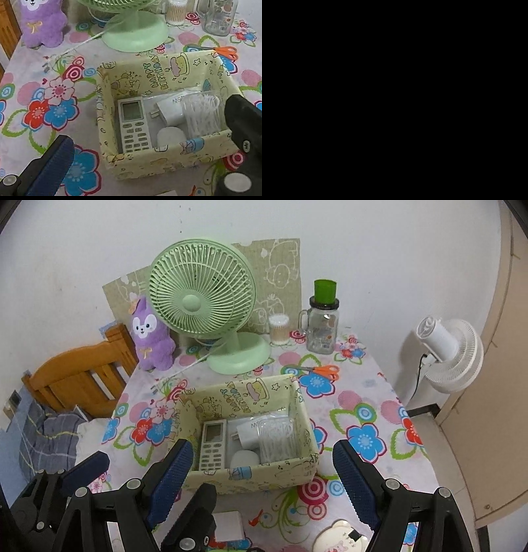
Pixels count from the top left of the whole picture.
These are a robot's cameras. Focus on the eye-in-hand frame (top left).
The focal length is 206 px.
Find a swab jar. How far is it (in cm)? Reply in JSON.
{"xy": [177, 9], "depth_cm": 52.6}
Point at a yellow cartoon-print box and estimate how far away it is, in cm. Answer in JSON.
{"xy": [172, 159], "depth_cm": 22.9}
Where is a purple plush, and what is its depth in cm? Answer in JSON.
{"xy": [42, 5], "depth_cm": 41.7}
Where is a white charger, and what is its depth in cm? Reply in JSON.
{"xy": [172, 110], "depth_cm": 32.8}
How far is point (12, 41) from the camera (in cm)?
50.7
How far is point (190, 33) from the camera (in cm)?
53.8
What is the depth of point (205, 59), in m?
0.344
